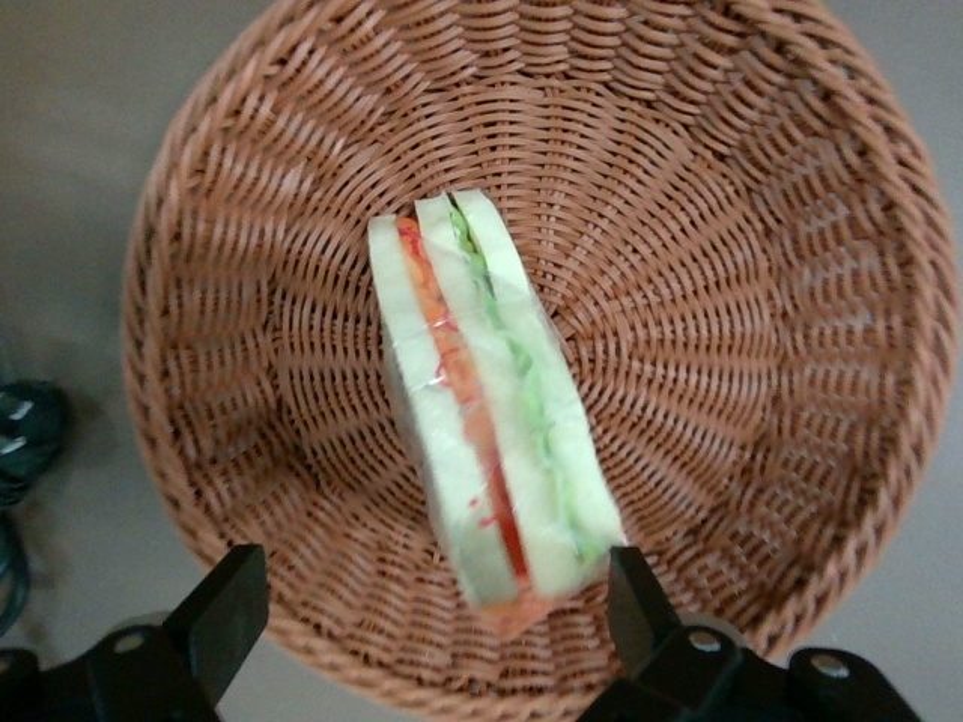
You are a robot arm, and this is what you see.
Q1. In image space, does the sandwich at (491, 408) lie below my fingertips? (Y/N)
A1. N.

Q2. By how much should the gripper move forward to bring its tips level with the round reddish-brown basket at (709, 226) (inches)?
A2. The round reddish-brown basket at (709, 226): 3.5 in.

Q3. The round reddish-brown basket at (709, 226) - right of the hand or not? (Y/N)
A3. Y

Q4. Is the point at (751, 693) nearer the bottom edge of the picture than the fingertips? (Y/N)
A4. Y.

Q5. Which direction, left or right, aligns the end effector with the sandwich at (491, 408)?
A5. Right, judging by the image.

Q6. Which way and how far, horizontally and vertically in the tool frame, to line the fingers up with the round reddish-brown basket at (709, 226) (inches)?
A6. Go 4.1 in to the right and 3.8 in up.

